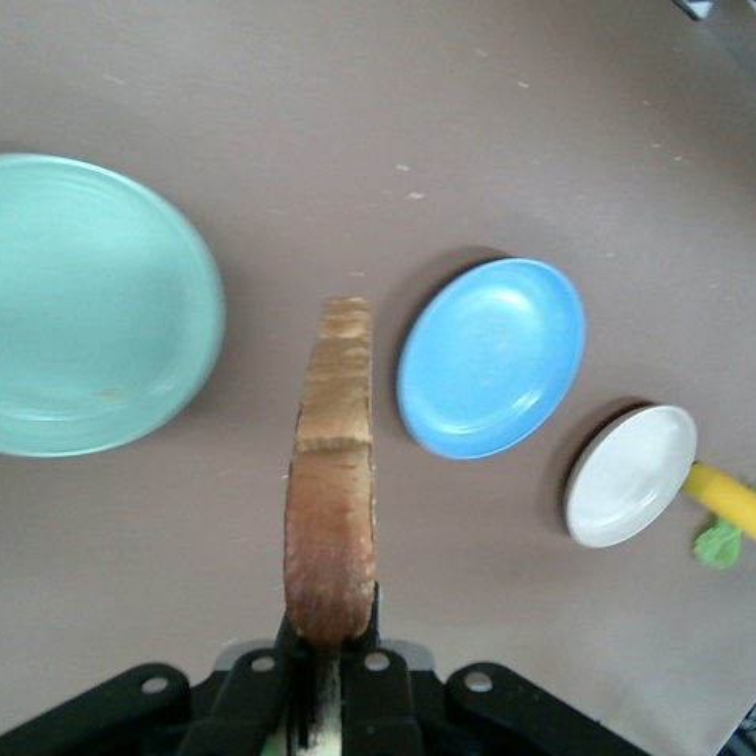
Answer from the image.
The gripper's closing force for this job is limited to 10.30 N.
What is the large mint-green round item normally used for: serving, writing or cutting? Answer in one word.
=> Serving
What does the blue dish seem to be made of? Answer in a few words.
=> Plastic or glazed ceramic
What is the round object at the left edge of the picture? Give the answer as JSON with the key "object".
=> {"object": "plate"}
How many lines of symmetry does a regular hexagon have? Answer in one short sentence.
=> A regular hexagon has six lines of symmetry.
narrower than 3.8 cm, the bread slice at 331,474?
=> yep
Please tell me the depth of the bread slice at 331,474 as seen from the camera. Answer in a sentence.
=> In camera coordinates, the bread slice at 331,474 has a depth of 12.8 cm.
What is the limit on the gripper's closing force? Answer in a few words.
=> 10.30 N
